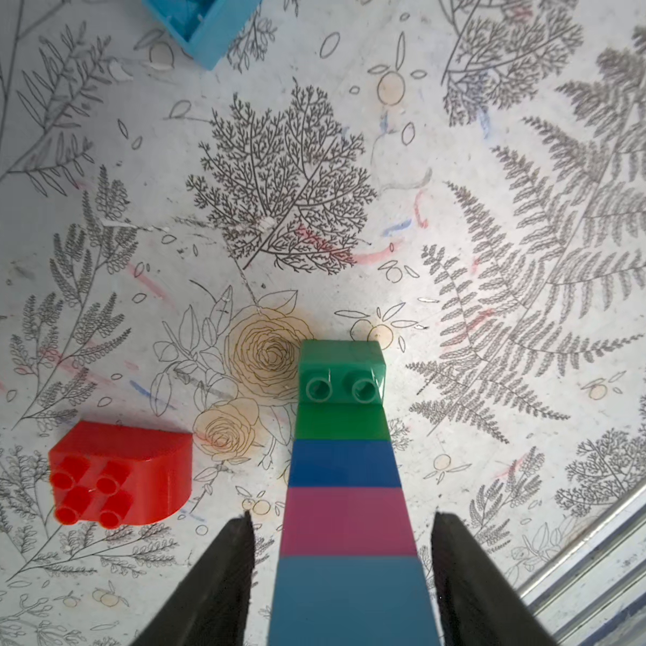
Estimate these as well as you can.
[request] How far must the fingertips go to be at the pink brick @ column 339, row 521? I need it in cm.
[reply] 0.6
